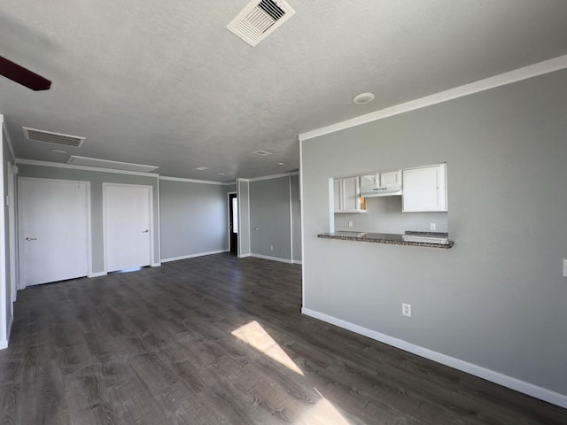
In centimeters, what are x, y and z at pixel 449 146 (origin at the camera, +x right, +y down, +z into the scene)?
(149, -59, 211)

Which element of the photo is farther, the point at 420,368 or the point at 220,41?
the point at 420,368

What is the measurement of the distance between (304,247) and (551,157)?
2.45m

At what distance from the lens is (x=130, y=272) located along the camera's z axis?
5.65 meters

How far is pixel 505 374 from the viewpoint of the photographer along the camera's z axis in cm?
188

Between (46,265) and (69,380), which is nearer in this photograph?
(69,380)

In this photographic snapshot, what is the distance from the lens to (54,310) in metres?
3.51

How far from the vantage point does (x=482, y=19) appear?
4.31 feet

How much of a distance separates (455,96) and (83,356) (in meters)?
4.31

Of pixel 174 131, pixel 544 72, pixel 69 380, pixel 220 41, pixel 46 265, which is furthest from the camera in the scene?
pixel 46 265

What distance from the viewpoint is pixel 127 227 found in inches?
229

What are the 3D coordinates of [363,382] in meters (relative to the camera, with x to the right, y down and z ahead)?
(0.66, 1.41, 1.95)

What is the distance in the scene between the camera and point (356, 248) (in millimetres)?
2721

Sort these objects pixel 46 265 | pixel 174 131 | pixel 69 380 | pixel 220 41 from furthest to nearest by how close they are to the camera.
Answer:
1. pixel 46 265
2. pixel 174 131
3. pixel 69 380
4. pixel 220 41

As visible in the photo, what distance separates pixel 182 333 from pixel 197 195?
17.5 ft

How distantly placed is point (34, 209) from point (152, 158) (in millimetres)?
2609

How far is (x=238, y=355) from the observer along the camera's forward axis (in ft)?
7.71

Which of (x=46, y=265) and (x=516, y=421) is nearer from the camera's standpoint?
(x=516, y=421)

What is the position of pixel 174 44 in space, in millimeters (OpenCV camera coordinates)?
(-680, -1052, 1477)

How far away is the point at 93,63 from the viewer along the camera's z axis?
1.65m

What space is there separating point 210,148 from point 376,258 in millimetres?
3005

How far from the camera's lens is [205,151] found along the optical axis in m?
4.09

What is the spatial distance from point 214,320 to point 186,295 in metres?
1.24
